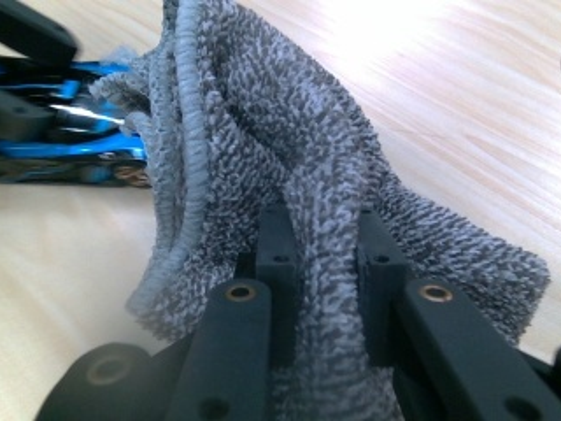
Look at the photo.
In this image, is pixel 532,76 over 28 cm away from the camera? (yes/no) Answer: No.
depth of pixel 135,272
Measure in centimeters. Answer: 16.5 cm.
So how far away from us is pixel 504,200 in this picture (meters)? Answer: 0.175 m.
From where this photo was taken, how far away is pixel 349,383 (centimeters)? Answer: 7.0 cm.
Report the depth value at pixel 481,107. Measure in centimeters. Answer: 20.1 cm.
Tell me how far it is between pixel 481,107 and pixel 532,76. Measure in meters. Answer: 0.041 m.
